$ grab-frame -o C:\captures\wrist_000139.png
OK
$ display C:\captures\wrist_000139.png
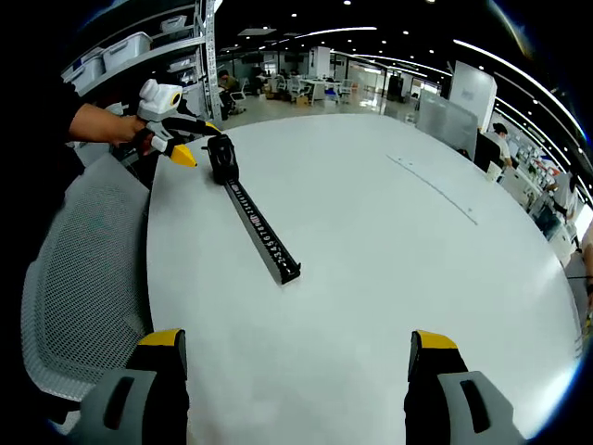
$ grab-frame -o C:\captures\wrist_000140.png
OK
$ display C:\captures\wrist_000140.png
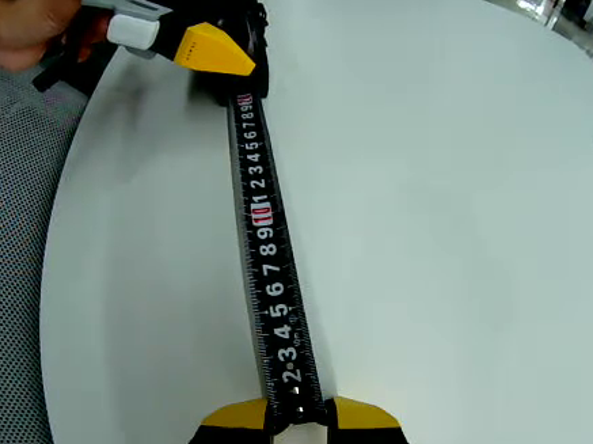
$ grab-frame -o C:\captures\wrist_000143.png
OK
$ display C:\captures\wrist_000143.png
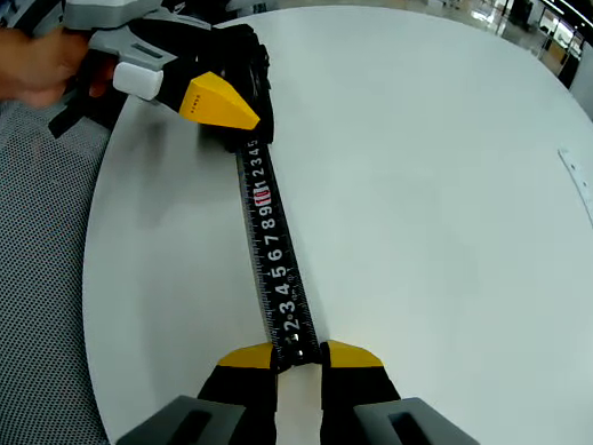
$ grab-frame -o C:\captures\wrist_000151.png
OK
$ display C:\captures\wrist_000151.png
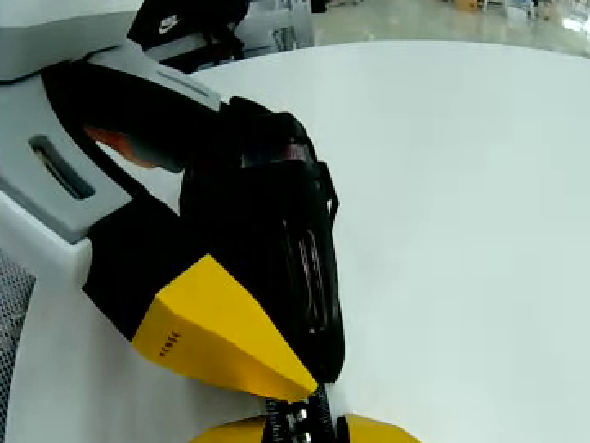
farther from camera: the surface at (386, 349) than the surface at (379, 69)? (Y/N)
N.
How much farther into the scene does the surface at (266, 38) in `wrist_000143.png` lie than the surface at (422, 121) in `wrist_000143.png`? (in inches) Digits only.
3.2
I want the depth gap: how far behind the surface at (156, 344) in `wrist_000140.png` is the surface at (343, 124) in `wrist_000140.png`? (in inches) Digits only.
2.0
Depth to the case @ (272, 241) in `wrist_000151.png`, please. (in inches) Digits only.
4.1
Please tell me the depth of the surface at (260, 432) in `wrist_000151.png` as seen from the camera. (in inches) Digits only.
3.3
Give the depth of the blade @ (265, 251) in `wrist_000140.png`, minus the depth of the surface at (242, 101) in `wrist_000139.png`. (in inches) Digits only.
-143.9
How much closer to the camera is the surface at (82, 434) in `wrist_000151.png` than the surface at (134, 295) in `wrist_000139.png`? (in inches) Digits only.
2.8
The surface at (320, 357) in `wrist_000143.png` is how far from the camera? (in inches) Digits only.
4.0
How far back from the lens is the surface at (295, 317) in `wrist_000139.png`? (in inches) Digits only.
7.4
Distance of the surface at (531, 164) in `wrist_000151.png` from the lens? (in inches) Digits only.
7.9
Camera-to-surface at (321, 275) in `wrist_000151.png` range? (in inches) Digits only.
4.2
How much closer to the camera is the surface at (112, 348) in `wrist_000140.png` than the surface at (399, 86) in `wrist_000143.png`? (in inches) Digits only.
2.7
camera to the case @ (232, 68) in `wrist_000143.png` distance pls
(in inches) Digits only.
5.6
